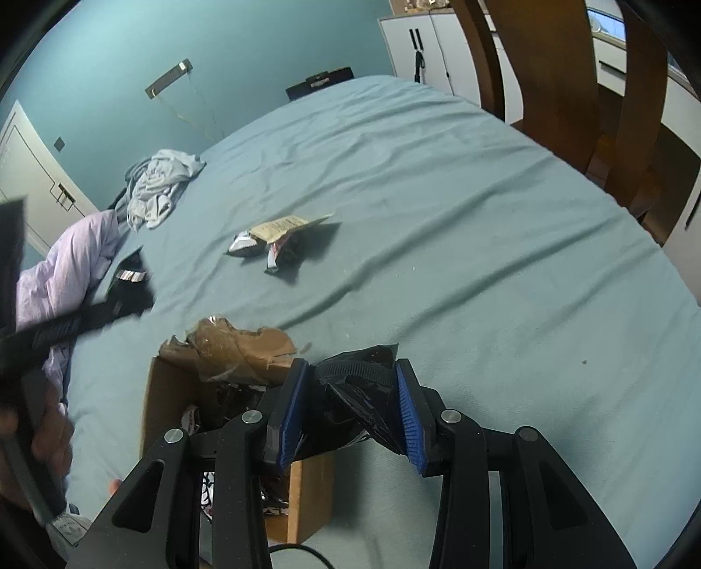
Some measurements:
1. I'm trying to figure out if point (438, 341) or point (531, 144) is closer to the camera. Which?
point (438, 341)
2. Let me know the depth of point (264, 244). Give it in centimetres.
34.1 centimetres
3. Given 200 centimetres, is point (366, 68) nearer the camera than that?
yes
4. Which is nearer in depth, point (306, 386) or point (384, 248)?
point (306, 386)
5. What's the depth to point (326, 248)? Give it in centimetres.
31.9 centimetres
